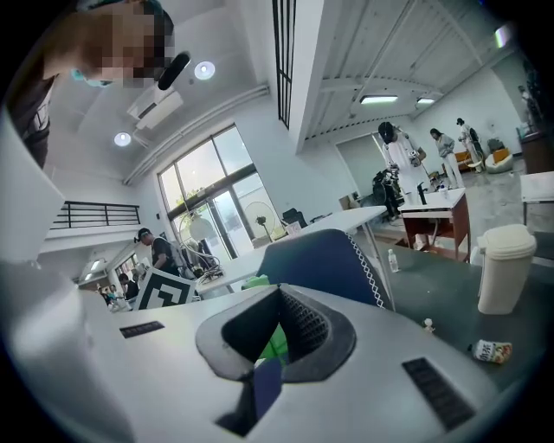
The surface at (256, 100) appears at a camera distance of 3.29 m.
The surface at (299, 104) appears at a camera distance of 1.78 m.
The surface at (234, 112) appears at a camera distance of 3.32 m.
The surface at (263, 161) appears at a camera distance of 3.41 m.
The surface at (263, 221) appears at a camera distance of 2.62 m.
The surface at (311, 253) appears at a camera distance of 0.29 m.
The distance between the camera and the surface at (275, 227) comes out to 3.50 m.
